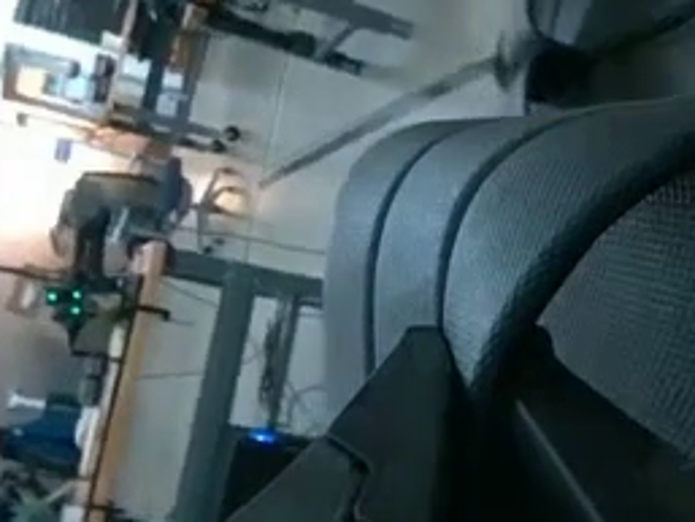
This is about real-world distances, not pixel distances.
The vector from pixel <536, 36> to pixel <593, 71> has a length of 4 cm.
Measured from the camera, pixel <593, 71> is 47 cm away.
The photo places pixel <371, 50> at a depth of 410 cm.
